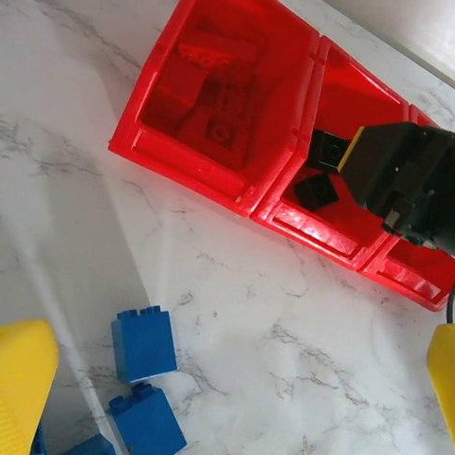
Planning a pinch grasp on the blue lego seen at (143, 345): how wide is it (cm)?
3.8 cm

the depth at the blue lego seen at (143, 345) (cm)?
23.1 cm

